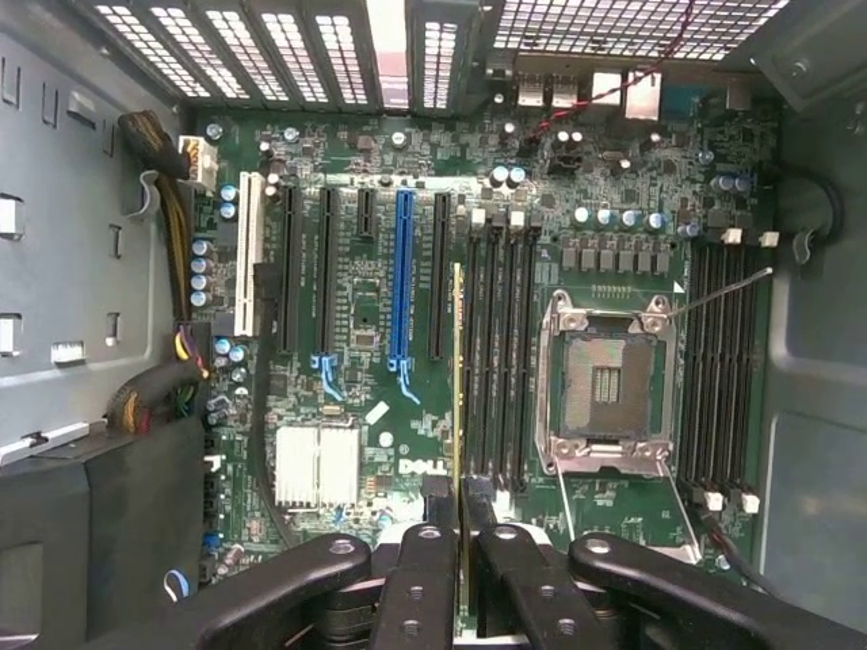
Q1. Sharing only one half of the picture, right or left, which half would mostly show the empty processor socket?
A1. right

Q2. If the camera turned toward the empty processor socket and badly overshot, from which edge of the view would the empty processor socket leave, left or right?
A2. left

